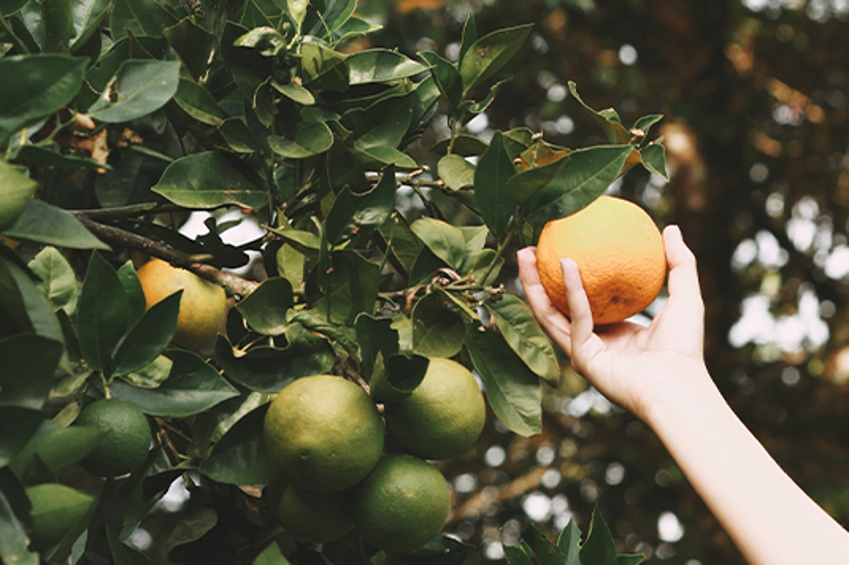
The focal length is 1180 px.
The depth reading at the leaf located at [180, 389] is 68 cm.
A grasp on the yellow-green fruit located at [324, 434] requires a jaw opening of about 7 cm.
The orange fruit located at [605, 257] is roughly 8 cm across.
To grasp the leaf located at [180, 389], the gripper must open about 4 cm.
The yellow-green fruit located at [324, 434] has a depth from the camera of 66 cm.
